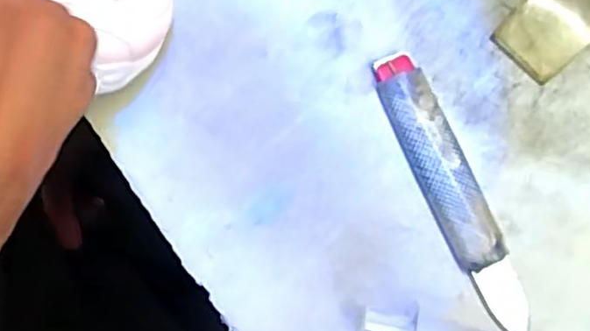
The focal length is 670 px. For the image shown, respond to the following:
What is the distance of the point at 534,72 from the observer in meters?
0.41

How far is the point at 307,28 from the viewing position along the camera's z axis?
15.68 inches

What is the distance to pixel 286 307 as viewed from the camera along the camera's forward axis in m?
0.37

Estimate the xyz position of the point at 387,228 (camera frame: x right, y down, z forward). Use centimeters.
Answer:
(5.1, 3.5, 38.5)

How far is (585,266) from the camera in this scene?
1.287 feet

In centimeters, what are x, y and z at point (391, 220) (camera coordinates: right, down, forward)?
(5.3, 3.1, 38.6)

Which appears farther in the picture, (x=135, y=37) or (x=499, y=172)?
(x=499, y=172)

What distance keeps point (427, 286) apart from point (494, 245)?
4.2 centimetres

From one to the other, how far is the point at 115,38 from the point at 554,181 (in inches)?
10.10

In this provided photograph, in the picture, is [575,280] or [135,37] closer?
[135,37]

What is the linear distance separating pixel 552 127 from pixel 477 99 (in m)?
0.04

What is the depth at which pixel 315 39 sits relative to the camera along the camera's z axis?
398 millimetres

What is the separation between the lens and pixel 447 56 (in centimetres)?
40.4

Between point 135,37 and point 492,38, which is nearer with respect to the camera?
point 135,37

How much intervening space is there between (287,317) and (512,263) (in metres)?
0.13

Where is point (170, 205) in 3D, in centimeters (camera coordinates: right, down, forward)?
(-7.0, 2.3, 37.5)

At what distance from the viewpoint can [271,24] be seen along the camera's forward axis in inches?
15.64

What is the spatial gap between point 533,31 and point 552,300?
15.5 cm

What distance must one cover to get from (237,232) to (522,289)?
160 mm

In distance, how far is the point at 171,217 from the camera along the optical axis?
374mm

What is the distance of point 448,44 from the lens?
15.94 inches
